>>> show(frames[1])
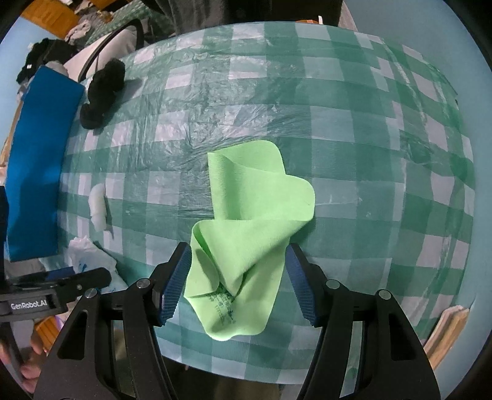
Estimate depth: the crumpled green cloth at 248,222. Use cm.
Around 12.6cm.
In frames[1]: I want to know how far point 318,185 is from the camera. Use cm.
Looks like 13.0cm.
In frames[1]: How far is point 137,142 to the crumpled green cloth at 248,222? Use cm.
Best guess: 14.1cm.
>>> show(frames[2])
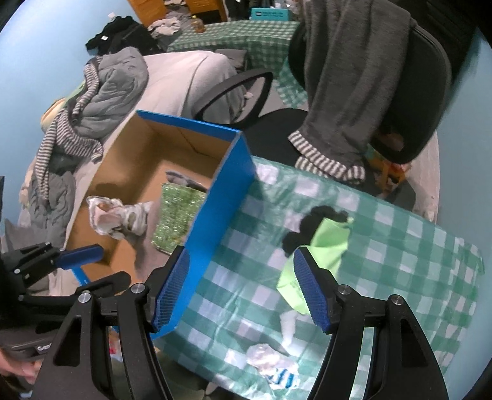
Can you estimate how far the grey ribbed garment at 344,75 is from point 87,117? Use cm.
Approximately 118.0cm.
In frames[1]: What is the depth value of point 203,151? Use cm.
Roughly 15.3cm.
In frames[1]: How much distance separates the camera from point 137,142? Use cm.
Its depth is about 17.0cm.
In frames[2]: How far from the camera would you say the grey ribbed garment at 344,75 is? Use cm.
37.3cm from the camera.
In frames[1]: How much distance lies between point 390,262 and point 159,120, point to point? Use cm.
About 24.6cm apart.
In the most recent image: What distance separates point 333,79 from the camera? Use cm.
The depth is 40.8cm.
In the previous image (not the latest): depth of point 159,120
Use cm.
It's roughly 16.5cm from the lens.
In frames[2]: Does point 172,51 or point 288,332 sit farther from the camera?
Point 172,51 is the more distant one.
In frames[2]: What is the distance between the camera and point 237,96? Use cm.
Its depth is about 116.8cm.
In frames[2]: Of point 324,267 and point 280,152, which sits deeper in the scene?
Point 280,152, I'd say.
